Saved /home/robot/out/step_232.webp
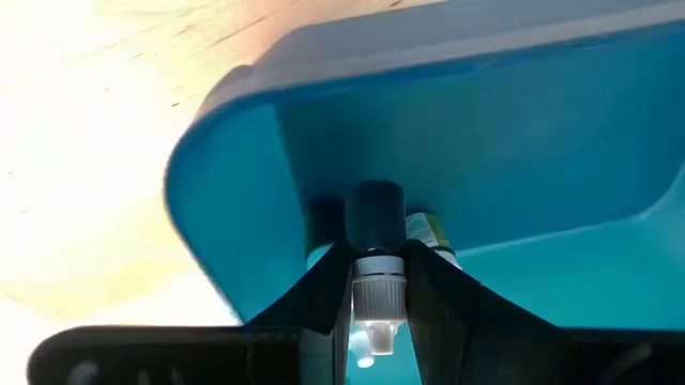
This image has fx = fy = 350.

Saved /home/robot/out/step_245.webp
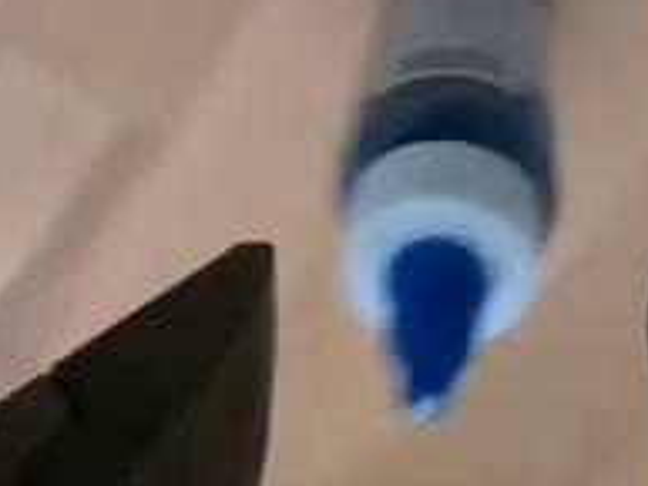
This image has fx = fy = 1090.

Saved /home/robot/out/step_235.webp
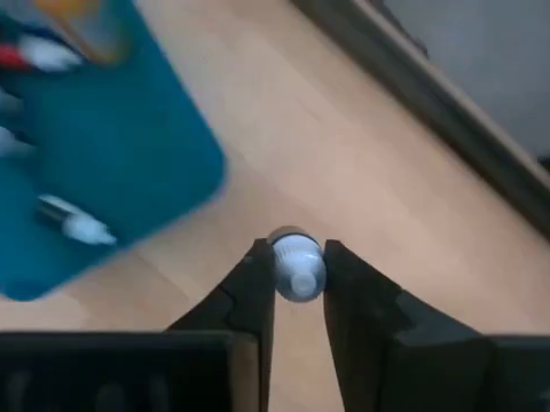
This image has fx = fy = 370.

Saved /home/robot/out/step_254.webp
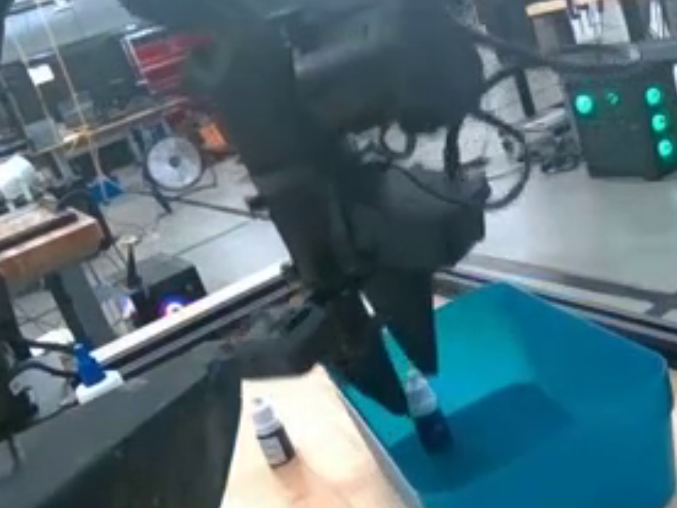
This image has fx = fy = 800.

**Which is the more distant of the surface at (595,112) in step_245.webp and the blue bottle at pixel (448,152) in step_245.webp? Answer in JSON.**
{"estimate": "surface at (595,112) in step_245.webp"}

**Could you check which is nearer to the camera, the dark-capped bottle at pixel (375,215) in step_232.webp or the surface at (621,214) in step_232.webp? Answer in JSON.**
{"estimate": "dark-capped bottle at pixel (375,215) in step_232.webp"}

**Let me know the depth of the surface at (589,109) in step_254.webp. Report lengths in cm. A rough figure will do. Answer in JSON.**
{"estimate_cm": 341}

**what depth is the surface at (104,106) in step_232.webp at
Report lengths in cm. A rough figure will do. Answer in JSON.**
{"estimate_cm": 11}

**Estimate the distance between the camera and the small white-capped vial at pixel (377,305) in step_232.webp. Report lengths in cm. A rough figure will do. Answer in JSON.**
{"estimate_cm": 9}

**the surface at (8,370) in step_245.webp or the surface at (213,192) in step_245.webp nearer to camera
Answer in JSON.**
{"estimate": "surface at (213,192) in step_245.webp"}

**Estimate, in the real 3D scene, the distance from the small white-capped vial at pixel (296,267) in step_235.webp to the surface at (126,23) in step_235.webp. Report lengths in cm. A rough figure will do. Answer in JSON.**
{"estimate_cm": 22}

